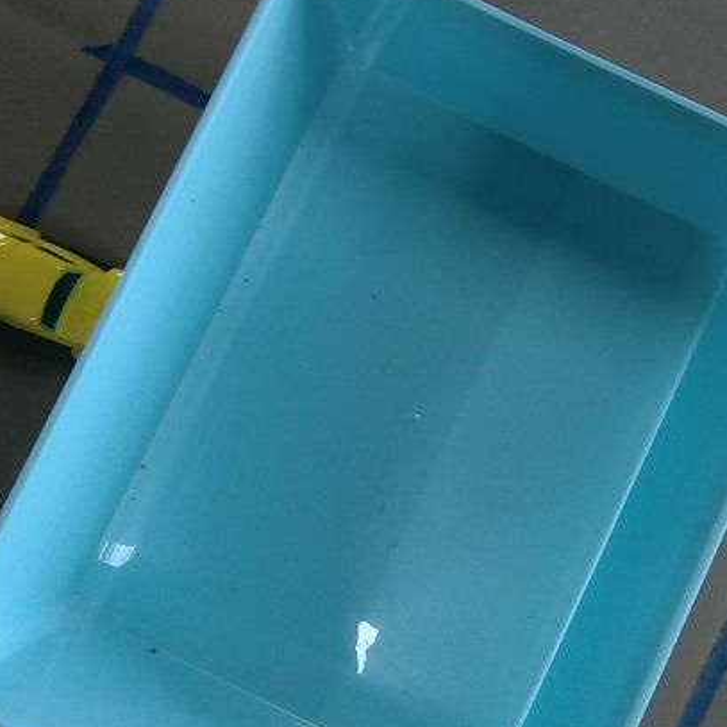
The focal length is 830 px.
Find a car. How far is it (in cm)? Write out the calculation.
Pixel: (15, 277)
Endpoints: (5, 322), (41, 236)
Size in the image = √((41 − 5)² + (322 − 236)²) = 93 px
Real size ≈ 4.4 cm
Distance = focal length × real size ÷ size in the image = 830 × 4.4 ÷ 93 = 39.3 cm
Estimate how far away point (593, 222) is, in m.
0.42
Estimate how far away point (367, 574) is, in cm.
40.9
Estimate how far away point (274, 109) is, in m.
0.36
